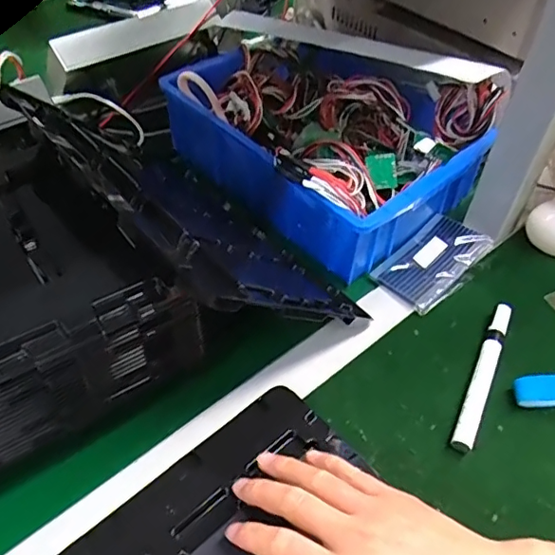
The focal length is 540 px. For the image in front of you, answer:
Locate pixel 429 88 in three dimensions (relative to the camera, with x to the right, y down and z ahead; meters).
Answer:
(0.147, -0.182, 0.526)

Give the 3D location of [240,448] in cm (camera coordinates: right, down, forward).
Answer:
(-2.6, 12.1, 38.1)

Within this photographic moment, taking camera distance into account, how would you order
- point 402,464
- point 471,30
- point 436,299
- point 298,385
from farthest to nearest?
point 471,30 → point 436,299 → point 298,385 → point 402,464

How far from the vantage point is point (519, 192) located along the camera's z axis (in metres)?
0.488

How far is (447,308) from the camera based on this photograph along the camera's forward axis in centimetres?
47.9

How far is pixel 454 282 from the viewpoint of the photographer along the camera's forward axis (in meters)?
0.494

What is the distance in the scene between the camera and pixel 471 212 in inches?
21.23

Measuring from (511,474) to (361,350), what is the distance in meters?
0.144

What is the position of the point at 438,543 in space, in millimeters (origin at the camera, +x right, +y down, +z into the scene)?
(89, 146, 290)

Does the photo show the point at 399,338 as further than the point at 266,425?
Yes

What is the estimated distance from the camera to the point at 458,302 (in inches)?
19.02

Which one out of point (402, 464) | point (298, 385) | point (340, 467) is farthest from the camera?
point (298, 385)

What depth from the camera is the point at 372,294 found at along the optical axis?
0.487 metres

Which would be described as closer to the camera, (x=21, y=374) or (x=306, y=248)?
(x=21, y=374)

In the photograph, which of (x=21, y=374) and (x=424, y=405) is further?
(x=424, y=405)

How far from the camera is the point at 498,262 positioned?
20.31 inches

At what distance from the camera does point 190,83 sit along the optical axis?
0.552 m

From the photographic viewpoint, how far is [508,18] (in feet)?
1.685

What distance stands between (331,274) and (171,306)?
0.204 metres

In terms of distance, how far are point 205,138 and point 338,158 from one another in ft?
0.484

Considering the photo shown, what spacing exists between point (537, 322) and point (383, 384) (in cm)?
15.4

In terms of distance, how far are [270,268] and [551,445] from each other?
25.4 centimetres

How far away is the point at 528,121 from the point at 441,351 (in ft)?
0.662
